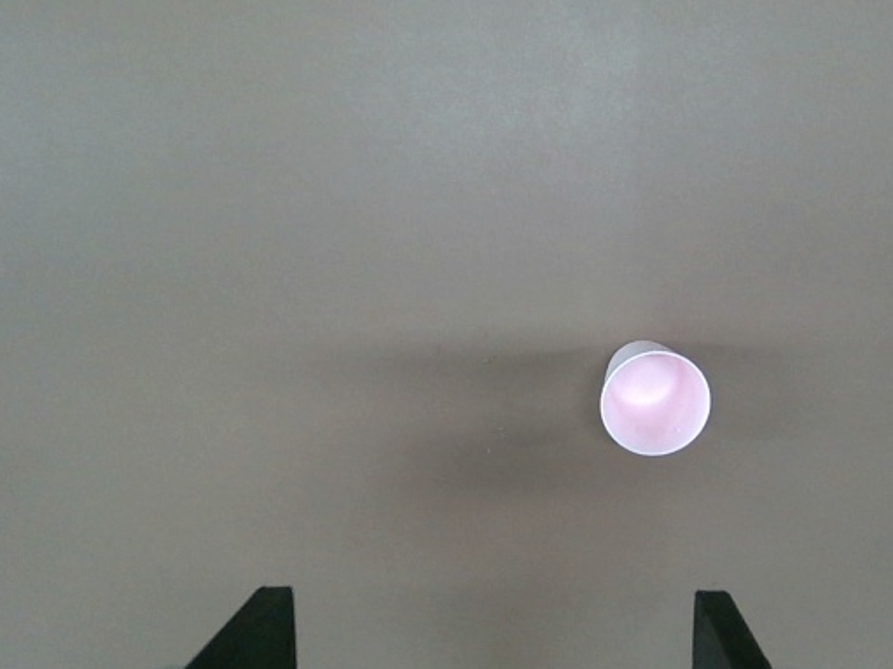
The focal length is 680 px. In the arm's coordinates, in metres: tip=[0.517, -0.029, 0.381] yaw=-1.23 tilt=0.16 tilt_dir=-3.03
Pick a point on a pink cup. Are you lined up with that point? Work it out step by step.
Pink cup: at (657, 393)
Spot straight below the gripper: (545, 307)
Offset right in the image: about 0.089 m
Offset up in the image: about -0.069 m
Image right, in the arm's axes = (cos(yaw), sin(yaw)) = (cos(-1.23), sin(-1.23)) = (0.334, -0.942)
Image up, in the arm's axes = (-sin(yaw), cos(yaw)) = (0.942, 0.334)
Move = offset right * image right + offset up * image up = 0.089 * (0.334, -0.942) + (-0.069) * (0.942, 0.334) = (-0.035, -0.107) m
New position = tip + move = (0.517, -0.029) + (-0.035, -0.107) = (0.482, -0.136) m
Length of the move = sqrt((-0.035)^2 + (-0.107)^2) = 0.113 m
Lined up (within 0.02 m)? 0.113 >= 0.02, so no
